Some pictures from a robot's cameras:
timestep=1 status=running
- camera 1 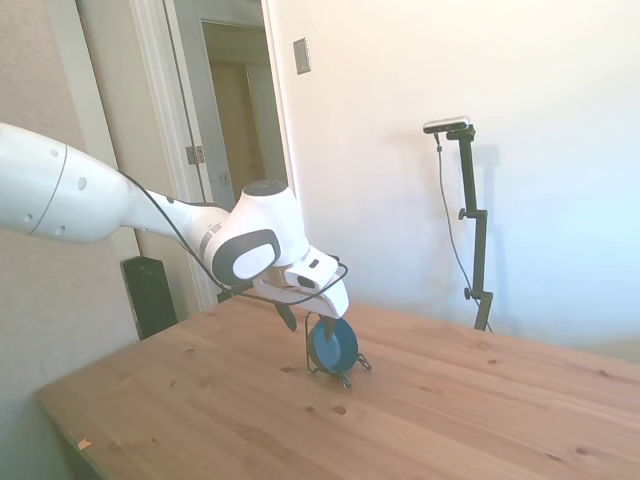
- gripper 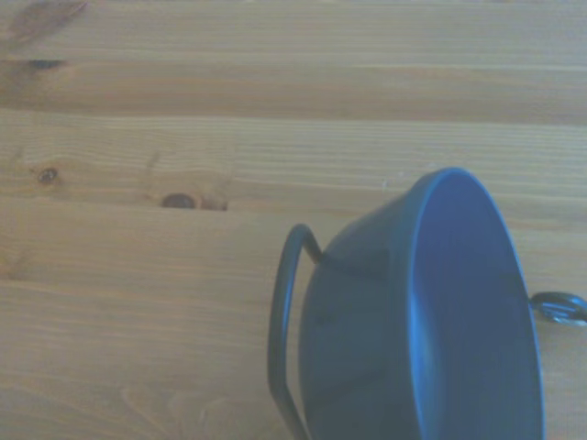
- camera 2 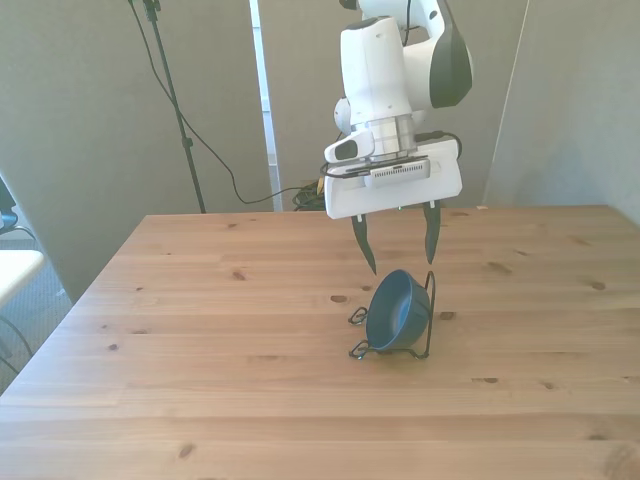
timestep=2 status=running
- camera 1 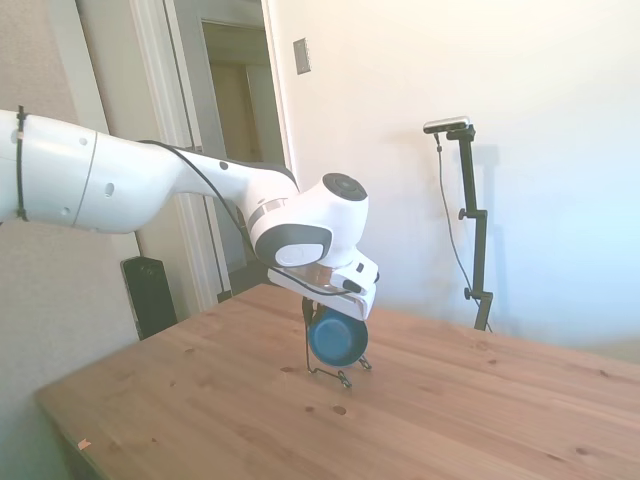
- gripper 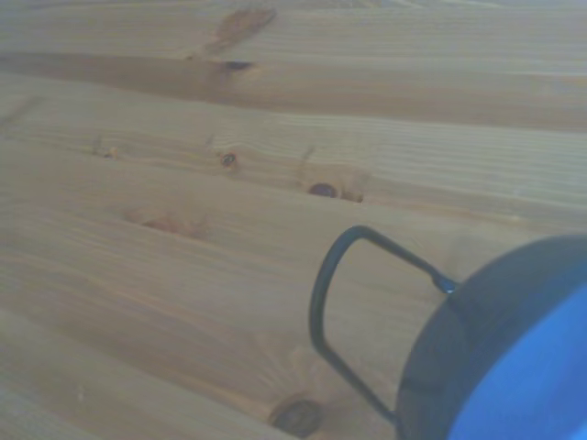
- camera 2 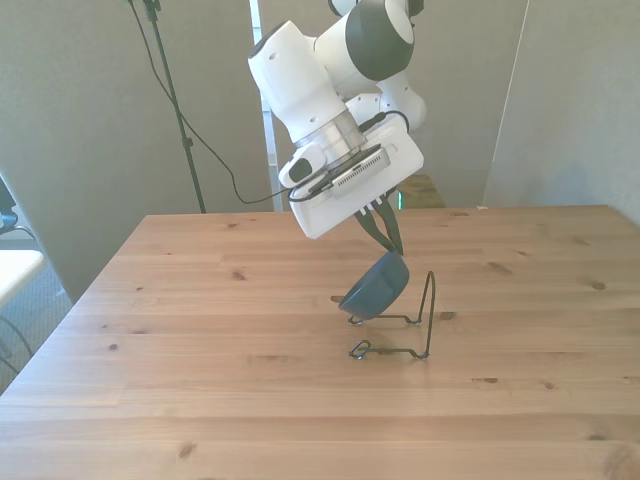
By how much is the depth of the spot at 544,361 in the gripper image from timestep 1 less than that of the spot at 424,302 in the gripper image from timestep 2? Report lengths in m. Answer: 0.044 meters
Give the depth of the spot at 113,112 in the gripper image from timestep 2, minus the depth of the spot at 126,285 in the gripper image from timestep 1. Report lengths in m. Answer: 0.174 meters
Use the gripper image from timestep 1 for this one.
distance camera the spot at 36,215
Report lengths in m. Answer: ~0.314 meters
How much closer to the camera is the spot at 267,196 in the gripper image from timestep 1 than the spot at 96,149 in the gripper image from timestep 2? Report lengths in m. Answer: 0.154 meters
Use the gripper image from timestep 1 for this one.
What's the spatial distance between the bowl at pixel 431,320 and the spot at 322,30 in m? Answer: ~0.186 meters
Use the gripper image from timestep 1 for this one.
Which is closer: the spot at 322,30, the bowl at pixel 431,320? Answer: the bowl at pixel 431,320
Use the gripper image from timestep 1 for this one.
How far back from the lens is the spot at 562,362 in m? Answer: ~0.251 meters
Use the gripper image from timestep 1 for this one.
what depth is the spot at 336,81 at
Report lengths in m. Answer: ~0.325 meters
